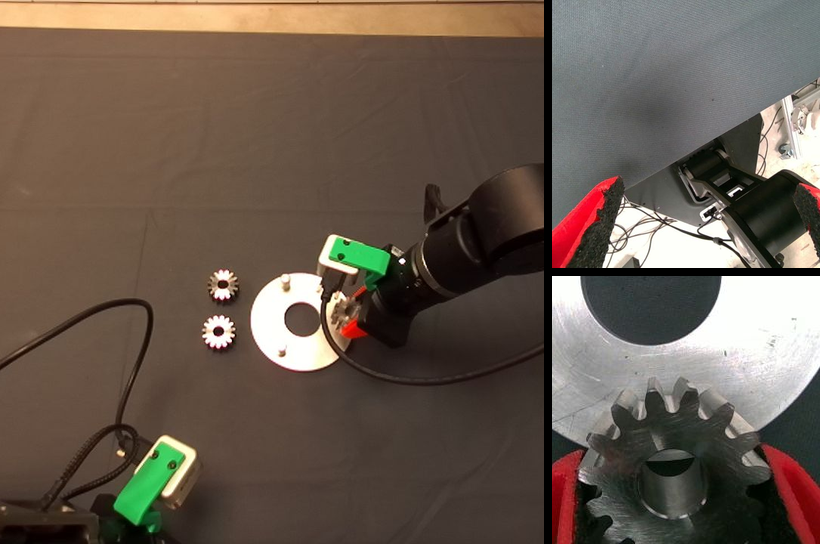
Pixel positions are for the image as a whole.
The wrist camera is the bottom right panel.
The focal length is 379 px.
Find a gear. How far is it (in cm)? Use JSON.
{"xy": [675, 480], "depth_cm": 9.1}
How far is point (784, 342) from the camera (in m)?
0.133
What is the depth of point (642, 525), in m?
0.082
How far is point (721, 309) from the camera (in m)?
0.134
